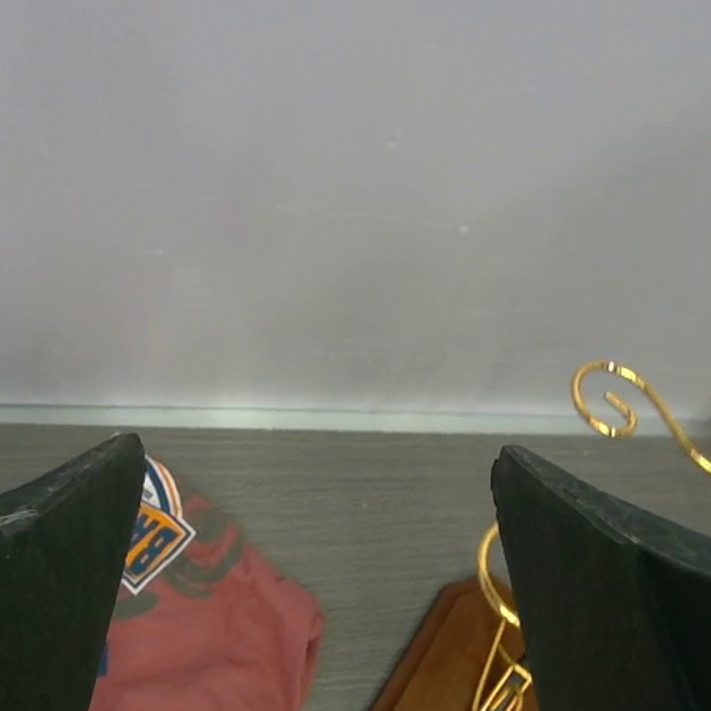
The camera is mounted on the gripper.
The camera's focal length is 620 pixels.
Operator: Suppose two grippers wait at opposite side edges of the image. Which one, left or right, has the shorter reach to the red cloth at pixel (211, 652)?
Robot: left
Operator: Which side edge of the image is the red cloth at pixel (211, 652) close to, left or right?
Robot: left
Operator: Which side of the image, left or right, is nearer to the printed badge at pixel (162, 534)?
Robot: left
